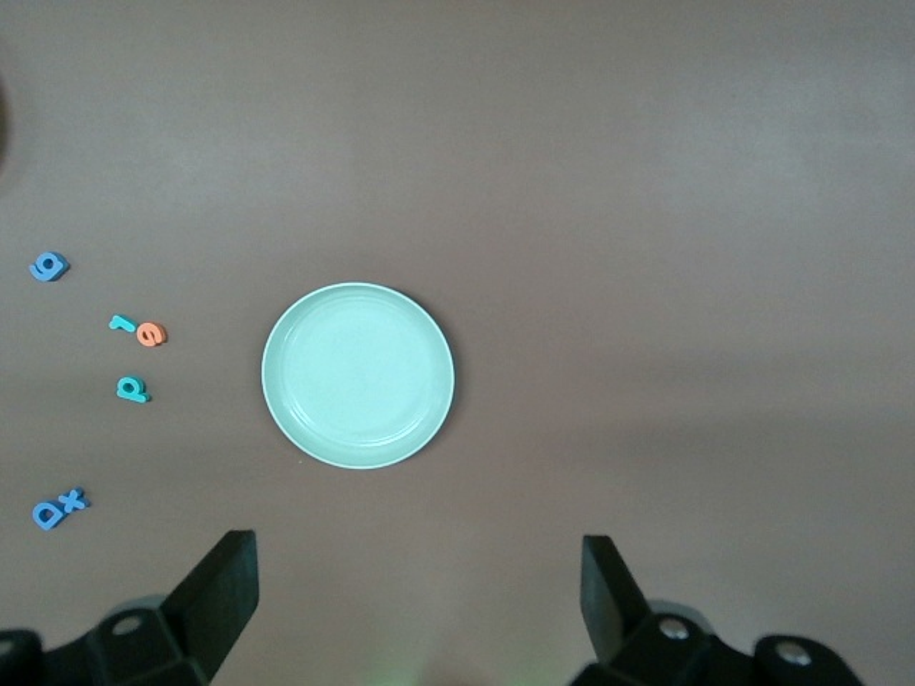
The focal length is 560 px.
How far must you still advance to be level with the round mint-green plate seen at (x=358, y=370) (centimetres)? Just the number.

42.8

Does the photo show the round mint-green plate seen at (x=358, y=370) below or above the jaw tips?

above

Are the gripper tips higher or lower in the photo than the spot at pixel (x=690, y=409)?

lower

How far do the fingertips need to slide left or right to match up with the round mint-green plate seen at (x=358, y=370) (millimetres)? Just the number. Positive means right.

-95

